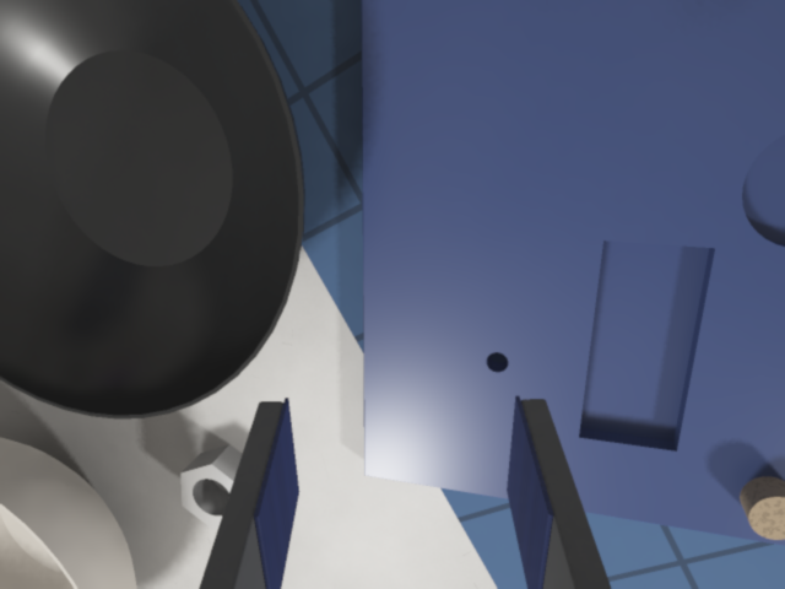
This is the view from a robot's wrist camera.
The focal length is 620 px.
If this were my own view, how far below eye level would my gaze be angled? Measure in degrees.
About 66°
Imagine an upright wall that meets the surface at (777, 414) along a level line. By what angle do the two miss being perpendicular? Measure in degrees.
About 0°
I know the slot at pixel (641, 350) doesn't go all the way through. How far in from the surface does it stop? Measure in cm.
About 0.8 cm
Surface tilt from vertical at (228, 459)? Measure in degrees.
About 0°
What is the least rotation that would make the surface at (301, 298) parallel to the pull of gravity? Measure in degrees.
About 90°
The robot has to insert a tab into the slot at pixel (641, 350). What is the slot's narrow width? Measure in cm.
About 3.5 cm
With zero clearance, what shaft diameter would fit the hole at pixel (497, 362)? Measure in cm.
About 0.8 cm
